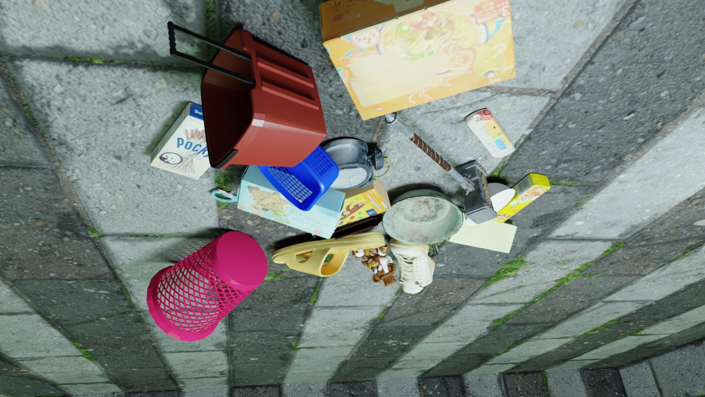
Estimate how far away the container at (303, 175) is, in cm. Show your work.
Opposite edges: (260, 165), (306, 211)
Actual span parallel to the image plane ≈ 9.9 cm
Apparent span = sqrt((306 - 260)^2 + (211 - 165)^2) = 65 px
Focal length ≈ 510 px
Depth = focal length * actual span / apparent span = 510 * 9.9 / 65 = 77.7 cm
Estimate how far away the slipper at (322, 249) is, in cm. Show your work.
Opposite edges: (272, 260), (386, 243)
Actual span parallel to the image plane ≈ 24.9 cm
Apparent span = sqrt((386 - 272)^2 + (260 - 243)^2) = 115 px
Depth = focal length * actual span / apparent span = 510 * 24.9 / 115 = 110.4 cm
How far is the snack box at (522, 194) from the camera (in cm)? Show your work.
Opposite edges: (494, 219), (548, 178)
Actual span parallel to the image plane ≈ 13.5 cm
Apparent span = sqrt((548 - 494)^2 + (219 - 178)^2) = 68 px
Depth = focal length * actual span / apparent span = 510 * 13.5 / 68 = 101.2 cm
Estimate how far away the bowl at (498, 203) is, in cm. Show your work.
Opposite edges: (498, 182), (471, 225)
Actual span parallel to the image plane ≈ 9.7 cm
Apparent span = sqrt((498 - 471)^2 + (225 - 182)^2) = 51 px
Depth = focal length * actual span / apparent span = 510 * 9.7 / 51 = 97.0 cm
